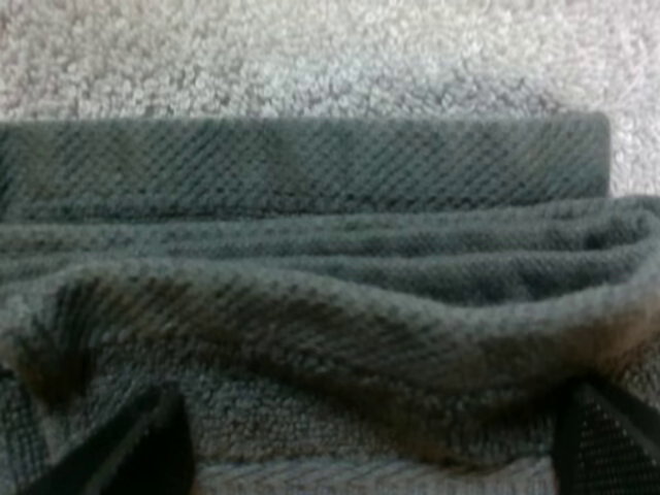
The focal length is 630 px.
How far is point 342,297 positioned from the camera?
0.308 ft

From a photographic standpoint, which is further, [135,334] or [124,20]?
[124,20]

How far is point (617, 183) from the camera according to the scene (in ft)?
0.444

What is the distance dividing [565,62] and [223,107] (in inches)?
2.78

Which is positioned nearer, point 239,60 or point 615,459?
point 615,459

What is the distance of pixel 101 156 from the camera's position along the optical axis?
0.358ft

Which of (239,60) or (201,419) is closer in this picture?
(201,419)

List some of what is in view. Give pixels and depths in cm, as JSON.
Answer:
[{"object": "folded towel", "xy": [309, 166], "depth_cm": 10.9}]

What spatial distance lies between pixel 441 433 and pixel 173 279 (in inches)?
1.96

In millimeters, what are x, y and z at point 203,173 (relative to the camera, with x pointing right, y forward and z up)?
(-24, 109, 15)

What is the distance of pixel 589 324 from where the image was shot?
93mm

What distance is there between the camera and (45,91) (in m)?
0.130

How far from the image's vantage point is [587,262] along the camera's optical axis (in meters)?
0.097

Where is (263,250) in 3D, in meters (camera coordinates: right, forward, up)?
(-0.013, 0.104, 0.001)

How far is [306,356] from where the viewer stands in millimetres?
99

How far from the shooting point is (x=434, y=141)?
0.108 metres

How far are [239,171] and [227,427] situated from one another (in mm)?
44
